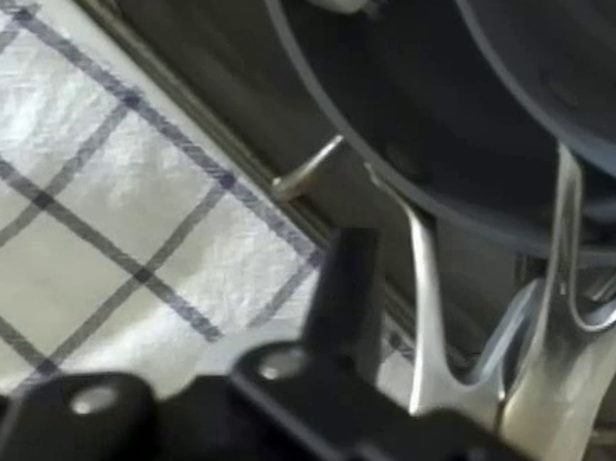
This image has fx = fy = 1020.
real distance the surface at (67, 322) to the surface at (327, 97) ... 12.1 cm
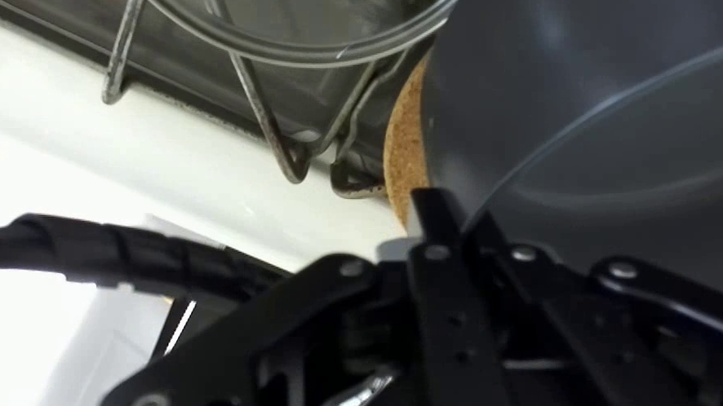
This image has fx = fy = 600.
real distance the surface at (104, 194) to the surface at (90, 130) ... 4.5 cm
